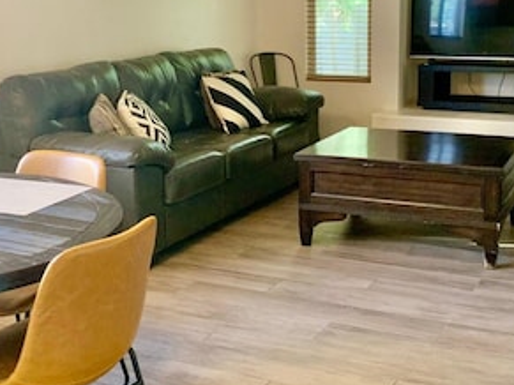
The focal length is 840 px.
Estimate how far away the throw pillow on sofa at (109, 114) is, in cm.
437.1
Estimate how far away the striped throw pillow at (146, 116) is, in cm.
450.8
